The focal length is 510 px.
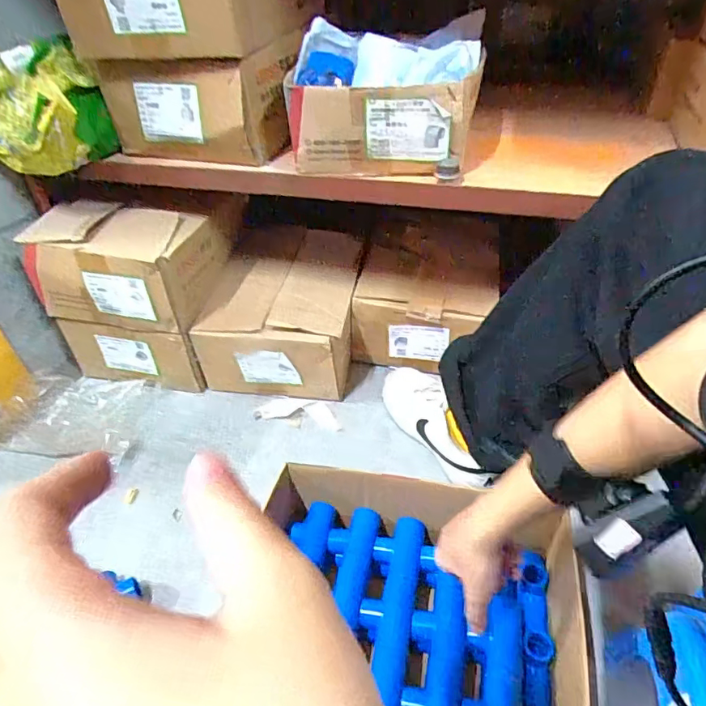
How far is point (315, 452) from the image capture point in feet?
2.381

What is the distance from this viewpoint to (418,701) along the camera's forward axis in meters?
0.446

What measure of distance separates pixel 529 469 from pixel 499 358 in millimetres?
203

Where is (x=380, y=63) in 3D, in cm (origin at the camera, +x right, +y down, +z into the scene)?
(3.0, -31.9, 56.6)

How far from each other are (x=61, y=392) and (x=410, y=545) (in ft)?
1.825

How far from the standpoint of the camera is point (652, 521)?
1.023 feet

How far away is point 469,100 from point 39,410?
70.1 centimetres

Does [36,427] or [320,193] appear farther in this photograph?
[36,427]

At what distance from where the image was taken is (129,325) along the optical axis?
72.3 cm

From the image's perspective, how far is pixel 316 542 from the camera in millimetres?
573

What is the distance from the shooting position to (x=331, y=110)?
549 mm

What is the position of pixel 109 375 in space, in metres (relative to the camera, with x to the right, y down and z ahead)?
(-0.392, 0.036, 0.827)

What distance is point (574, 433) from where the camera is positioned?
12.94 inches

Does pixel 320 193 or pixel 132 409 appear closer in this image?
pixel 320 193

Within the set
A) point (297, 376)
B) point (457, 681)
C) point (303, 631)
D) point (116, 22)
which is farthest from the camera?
point (297, 376)

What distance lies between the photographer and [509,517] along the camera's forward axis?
36.9cm

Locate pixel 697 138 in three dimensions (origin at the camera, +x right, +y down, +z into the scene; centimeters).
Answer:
(44.6, -27.8, 66.4)

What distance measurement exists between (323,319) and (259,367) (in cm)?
12.2

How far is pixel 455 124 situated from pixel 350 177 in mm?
131

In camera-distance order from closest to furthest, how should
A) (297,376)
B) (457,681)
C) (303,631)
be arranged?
(303,631) < (457,681) < (297,376)

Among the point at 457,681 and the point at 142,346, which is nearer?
the point at 457,681

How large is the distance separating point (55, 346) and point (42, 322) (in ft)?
0.135

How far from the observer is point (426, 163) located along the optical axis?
22.93 inches
